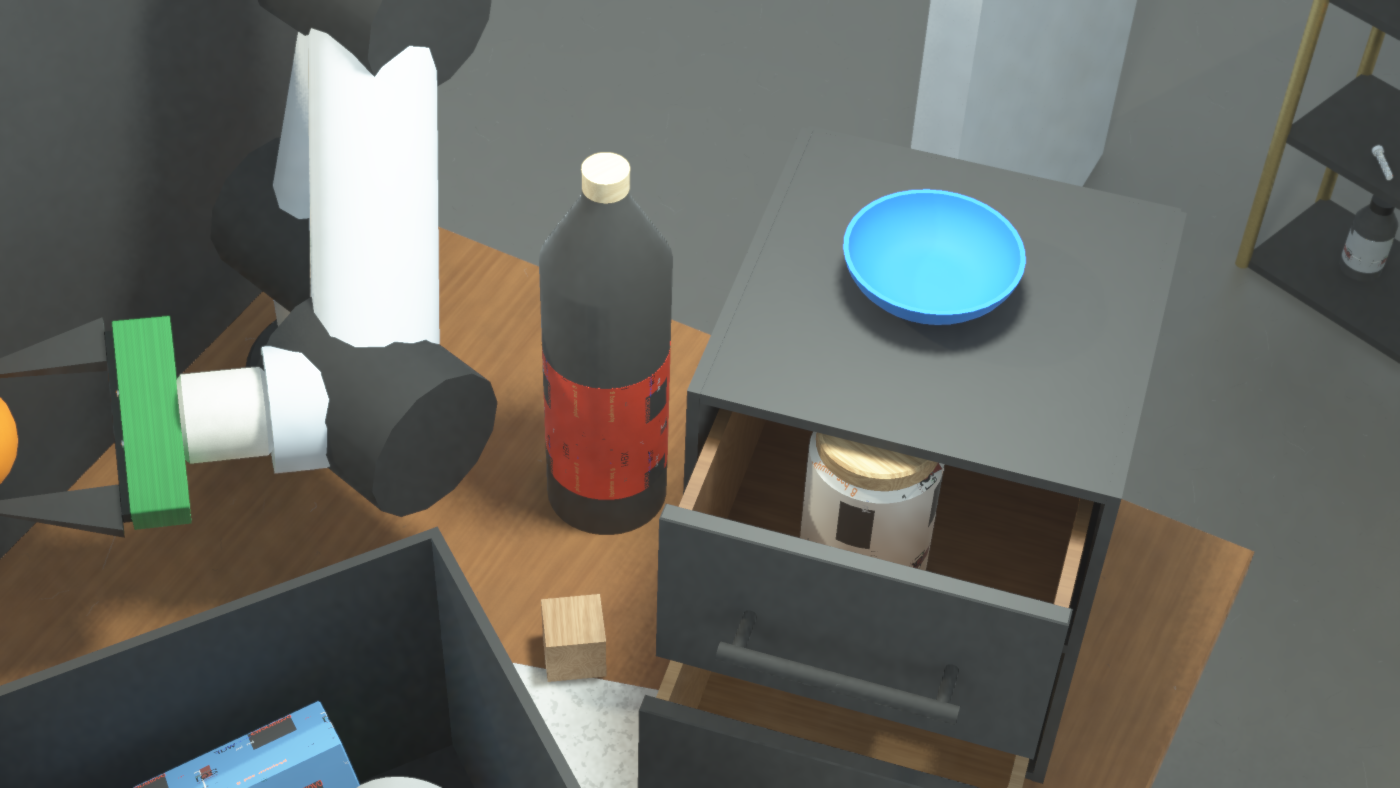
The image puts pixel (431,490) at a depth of 1.38 m.
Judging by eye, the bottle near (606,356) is 1.38 m from the camera.
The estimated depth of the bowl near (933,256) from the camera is 1.29 m.
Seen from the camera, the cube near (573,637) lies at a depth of 1.40 m.
